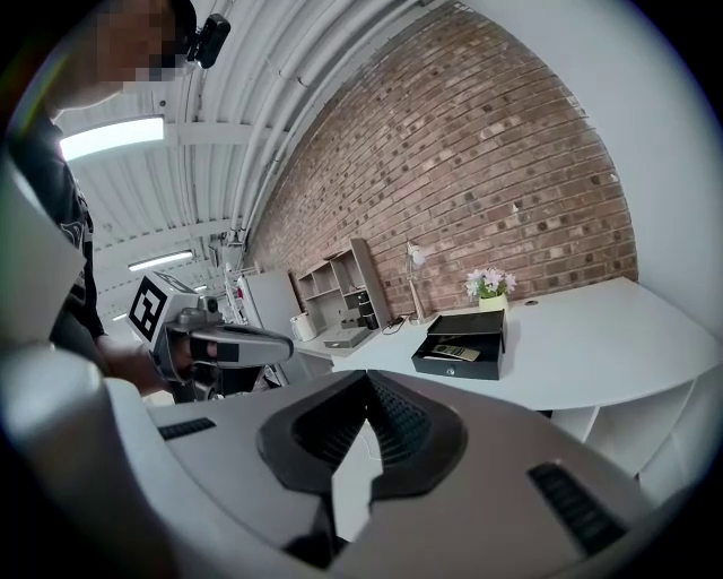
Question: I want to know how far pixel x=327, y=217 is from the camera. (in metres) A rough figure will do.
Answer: 1.35 metres

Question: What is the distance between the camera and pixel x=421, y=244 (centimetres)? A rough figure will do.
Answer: 90 centimetres

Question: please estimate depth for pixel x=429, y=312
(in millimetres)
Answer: 934 millimetres

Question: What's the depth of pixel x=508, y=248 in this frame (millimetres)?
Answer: 619 millimetres

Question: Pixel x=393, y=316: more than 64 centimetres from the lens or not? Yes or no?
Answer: yes

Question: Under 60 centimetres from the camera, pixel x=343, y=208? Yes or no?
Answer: no

